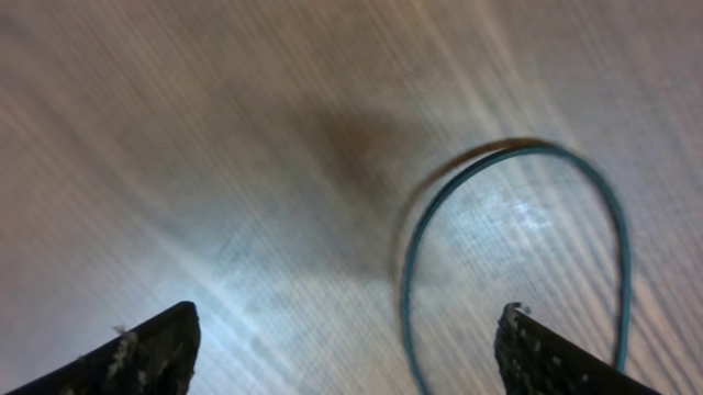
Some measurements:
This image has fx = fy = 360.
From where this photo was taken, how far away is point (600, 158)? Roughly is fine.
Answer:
about 15 cm
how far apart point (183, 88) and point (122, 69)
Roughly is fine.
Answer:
about 3 cm
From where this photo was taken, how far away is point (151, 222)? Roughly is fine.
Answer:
about 16 cm
